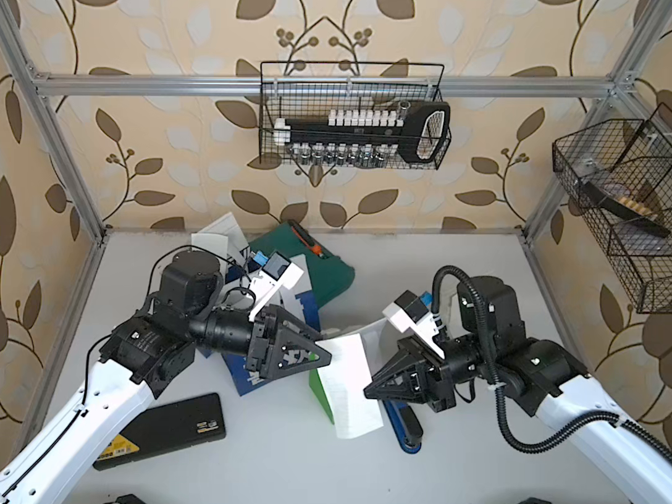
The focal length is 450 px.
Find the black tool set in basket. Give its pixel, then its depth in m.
(419, 131), 0.849 m
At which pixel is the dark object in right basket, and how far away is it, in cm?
(646, 224), 78.1 cm
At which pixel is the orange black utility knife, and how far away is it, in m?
(295, 226), 1.102 m
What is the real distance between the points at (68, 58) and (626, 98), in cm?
110.8
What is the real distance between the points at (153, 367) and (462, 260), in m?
0.965
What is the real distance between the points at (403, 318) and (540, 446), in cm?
19.8
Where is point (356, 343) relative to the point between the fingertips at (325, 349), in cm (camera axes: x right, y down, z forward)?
4.1, -0.7, -0.1
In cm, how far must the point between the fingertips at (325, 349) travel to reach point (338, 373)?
4.2
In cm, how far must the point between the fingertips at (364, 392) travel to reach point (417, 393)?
6.8
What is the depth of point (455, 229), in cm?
125.4
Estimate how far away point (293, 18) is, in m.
0.846
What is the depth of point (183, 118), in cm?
101.7
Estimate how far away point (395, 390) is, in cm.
61.2
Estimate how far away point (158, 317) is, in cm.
54.1
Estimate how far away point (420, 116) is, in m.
0.821
